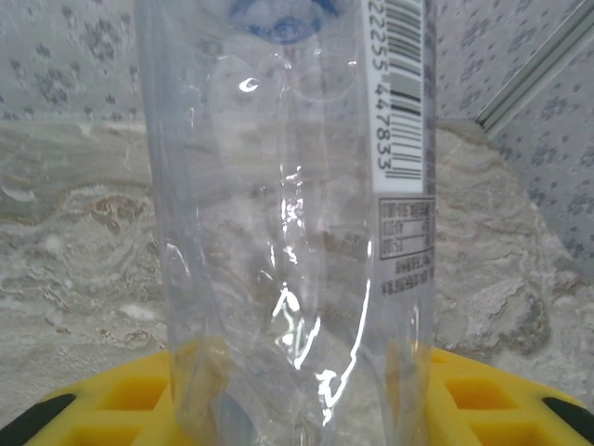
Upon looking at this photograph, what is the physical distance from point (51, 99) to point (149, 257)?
23.7cm

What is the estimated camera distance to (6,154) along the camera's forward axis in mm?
395

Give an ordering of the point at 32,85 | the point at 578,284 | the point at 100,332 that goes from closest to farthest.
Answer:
the point at 100,332, the point at 32,85, the point at 578,284

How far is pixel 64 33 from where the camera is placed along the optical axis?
0.375 meters

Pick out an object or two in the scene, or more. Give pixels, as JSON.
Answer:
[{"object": "clear bottle", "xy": [288, 232]}]

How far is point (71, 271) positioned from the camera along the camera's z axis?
35.4 centimetres

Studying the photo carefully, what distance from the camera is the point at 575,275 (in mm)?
587

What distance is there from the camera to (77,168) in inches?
16.23

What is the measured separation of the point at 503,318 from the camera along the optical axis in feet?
1.619

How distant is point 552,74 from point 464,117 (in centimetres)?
16.2

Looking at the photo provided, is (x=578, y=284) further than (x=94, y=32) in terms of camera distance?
Yes

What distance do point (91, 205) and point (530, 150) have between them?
77.0 centimetres

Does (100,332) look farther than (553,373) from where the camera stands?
No

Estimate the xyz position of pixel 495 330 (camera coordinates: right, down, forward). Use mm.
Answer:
(256, 141, 478)

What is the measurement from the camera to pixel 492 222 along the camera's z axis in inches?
23.24

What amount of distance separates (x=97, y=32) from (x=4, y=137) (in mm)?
159

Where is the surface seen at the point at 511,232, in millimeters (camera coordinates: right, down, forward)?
(345, 15, 593)

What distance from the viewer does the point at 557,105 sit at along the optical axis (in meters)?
0.665
